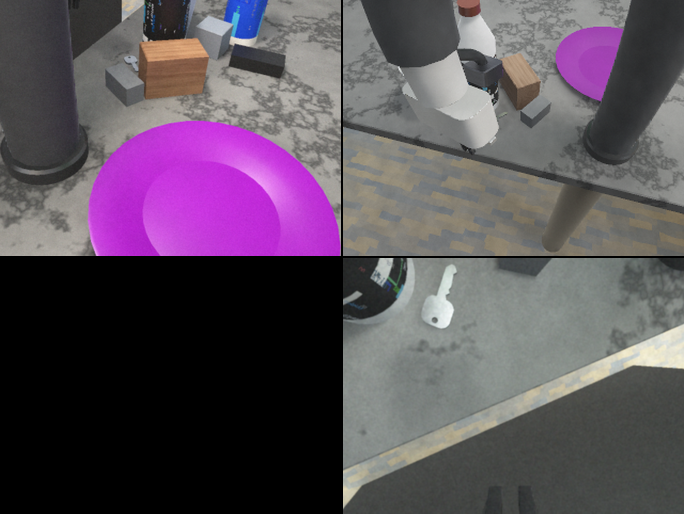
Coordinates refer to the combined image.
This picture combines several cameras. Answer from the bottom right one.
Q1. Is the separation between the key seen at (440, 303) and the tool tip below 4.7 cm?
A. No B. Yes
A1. A

